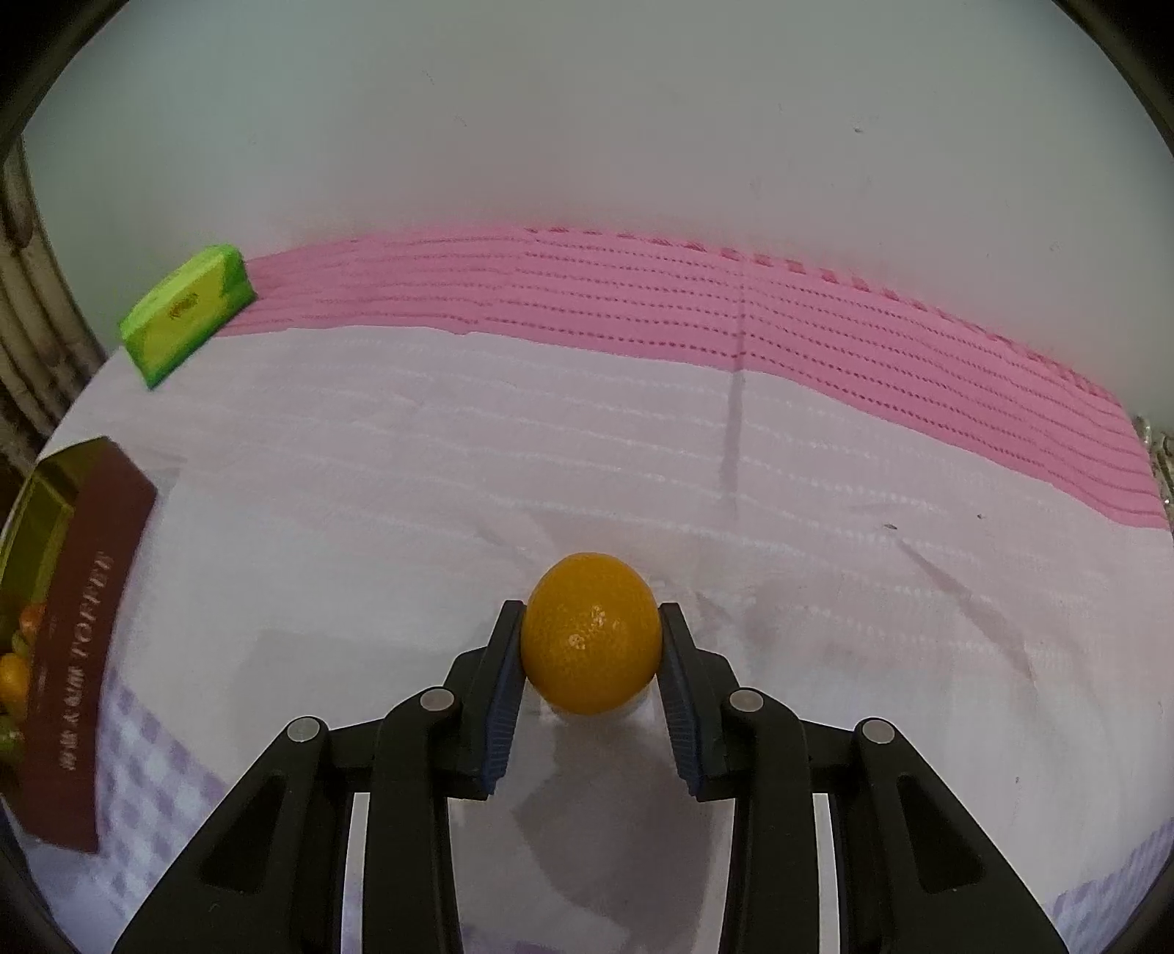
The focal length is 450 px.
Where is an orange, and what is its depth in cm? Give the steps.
Position in the image: (593, 621)
Edges: (521, 633), (660, 633)
Span in pixels = 660 − 521 = 139 px
Real span ≈ 3.3 cm
Distance = focal length × real span / span in pixels = 450 × 3.3 / 139 = 10.7 cm
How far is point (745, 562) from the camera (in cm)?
14.8
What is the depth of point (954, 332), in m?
0.239
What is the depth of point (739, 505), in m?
0.162
